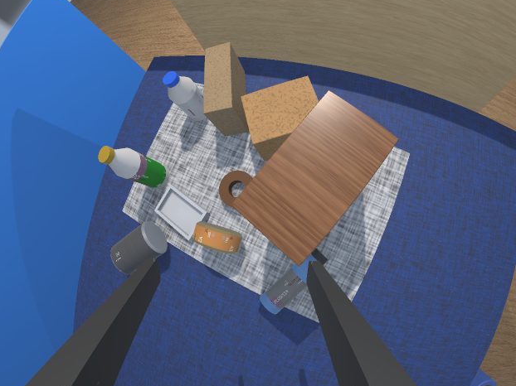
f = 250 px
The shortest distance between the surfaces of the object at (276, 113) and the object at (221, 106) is 1.1 centimeters.
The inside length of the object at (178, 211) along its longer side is 9.4 centimeters.
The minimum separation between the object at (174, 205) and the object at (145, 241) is 2.0 centimeters.
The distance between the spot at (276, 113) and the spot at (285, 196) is 20.5 centimeters.
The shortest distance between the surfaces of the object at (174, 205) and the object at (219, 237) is 1.5 centimeters.
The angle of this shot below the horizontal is 74°.
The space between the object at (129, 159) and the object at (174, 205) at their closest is 2.0 centimeters.
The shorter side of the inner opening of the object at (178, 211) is 5.5 centimeters.
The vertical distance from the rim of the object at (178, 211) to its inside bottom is 1.1 centimeters.
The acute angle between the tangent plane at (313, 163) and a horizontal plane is 0°.
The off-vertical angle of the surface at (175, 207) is 90°.
